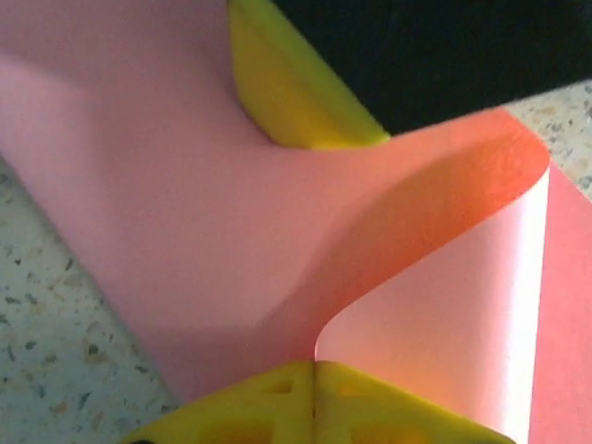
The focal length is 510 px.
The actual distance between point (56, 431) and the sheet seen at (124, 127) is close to 0.062 metres.
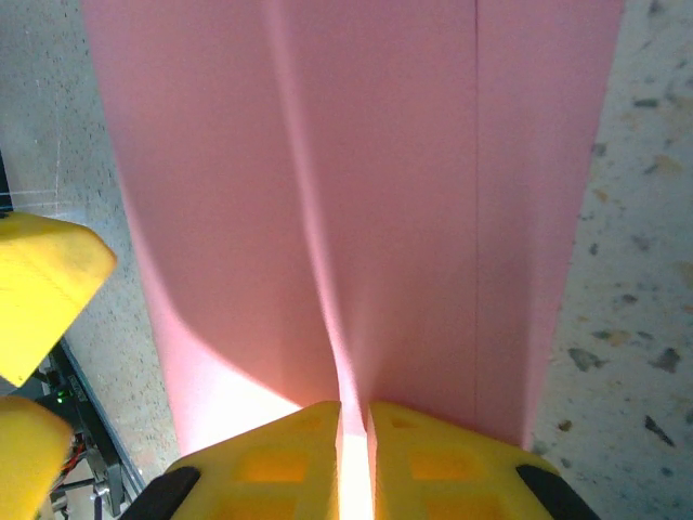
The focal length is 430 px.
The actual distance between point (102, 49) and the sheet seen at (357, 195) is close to 0.161 metres.
